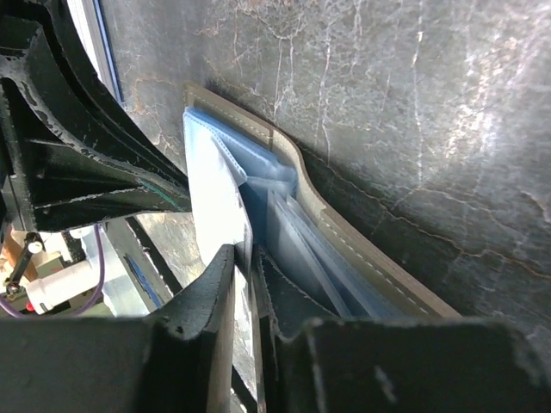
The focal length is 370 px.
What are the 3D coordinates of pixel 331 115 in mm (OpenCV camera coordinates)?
(16, -26, 107)

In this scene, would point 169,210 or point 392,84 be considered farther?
point 169,210

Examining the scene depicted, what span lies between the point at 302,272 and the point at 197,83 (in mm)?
97

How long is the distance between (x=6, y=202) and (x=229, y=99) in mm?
99

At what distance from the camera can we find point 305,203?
4.97 inches

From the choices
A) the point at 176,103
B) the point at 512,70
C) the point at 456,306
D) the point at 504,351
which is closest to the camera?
the point at 504,351

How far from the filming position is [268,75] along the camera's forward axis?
0.407 feet

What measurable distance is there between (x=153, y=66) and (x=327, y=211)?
13.9cm

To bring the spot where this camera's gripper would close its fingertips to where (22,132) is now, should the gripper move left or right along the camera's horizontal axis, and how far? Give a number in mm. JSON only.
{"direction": "left", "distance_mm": 71}

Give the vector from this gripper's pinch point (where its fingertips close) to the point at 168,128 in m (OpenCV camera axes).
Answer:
(-0.049, -0.063, 0.062)

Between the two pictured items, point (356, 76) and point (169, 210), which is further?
point (169, 210)

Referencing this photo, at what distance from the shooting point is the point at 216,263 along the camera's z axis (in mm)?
115

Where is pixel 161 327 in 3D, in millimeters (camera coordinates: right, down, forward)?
(-12, 12, 37)

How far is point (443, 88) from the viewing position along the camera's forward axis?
0.08m

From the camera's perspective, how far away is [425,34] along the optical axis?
79 millimetres

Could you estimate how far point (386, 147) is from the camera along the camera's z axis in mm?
97

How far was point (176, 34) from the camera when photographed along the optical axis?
6.46 inches

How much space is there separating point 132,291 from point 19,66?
1.473ft

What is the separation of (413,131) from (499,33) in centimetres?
2.5

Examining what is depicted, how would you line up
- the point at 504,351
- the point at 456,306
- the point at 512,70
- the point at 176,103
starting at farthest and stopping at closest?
the point at 176,103
the point at 456,306
the point at 512,70
the point at 504,351

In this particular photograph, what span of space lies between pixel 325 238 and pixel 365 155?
0.106 ft

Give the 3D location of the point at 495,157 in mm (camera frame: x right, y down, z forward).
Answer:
(43, -10, 77)

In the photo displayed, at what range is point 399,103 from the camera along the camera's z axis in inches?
3.52

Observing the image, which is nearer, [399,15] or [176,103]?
[399,15]

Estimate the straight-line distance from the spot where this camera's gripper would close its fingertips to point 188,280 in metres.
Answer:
0.15

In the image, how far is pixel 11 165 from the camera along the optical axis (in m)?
0.12

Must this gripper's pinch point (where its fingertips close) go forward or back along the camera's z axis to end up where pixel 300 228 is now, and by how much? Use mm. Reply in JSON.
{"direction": "back", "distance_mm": 22}
